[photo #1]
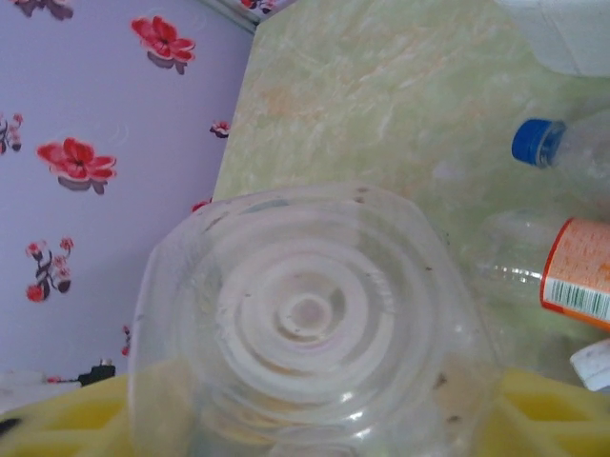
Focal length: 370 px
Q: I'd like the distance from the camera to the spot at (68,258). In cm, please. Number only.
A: 63.7
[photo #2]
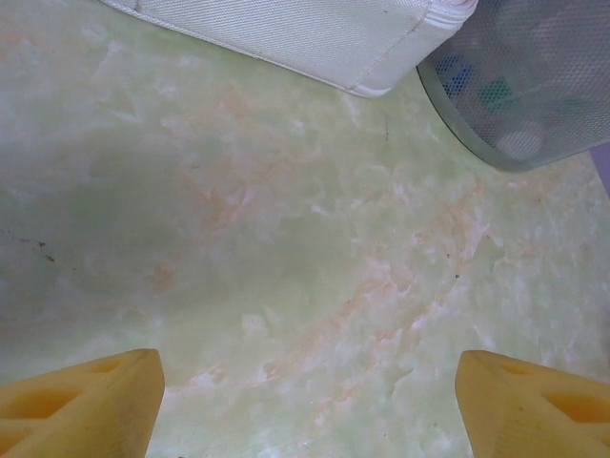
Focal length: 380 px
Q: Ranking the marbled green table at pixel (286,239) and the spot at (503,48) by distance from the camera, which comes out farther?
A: spot at (503,48)
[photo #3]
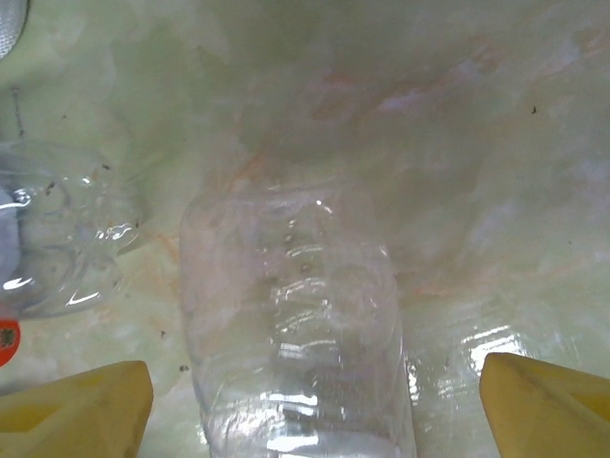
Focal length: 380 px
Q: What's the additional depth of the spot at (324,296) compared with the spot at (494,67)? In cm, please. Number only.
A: 2.5
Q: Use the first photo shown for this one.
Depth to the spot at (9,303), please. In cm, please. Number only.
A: 59.4
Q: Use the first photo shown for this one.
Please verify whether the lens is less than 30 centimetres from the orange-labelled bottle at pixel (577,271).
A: Yes
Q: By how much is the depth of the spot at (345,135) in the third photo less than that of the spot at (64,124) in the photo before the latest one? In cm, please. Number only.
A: 5.1
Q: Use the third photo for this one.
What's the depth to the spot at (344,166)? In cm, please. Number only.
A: 14.0
